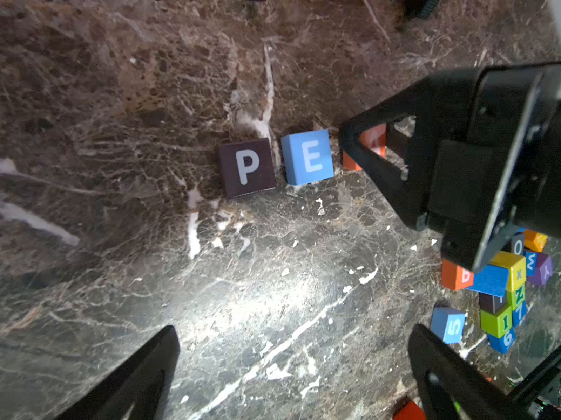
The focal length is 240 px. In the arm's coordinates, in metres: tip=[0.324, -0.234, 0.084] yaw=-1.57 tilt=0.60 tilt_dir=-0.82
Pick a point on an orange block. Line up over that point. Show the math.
Orange block: at (456, 277)
Spot straight below the gripper: (247, 279)
Offset right in the image ≈ 0.206 m
Offset up in the image ≈ -0.028 m
Image right, in the arm's axes = (cos(yaw), sin(yaw)) = (cos(-1.57), sin(-1.57)) = (0.001, -1.000)
Image up, in the arm's axes = (-sin(yaw), cos(yaw)) = (1.000, 0.001)
Move = offset right * image right + offset up * image up = 0.206 * (0.001, -1.000) + (-0.028) * (1.000, 0.001) = (-0.028, -0.206) m
Goal = tip + move = (0.324, -0.234) + (-0.028, -0.206) = (0.296, -0.440) m
Length of the move = sqrt((-0.028)^2 + (-0.206)^2) = 0.208 m
Lined up before the move (within 0.02 m)? 0.208 >= 0.02, so no
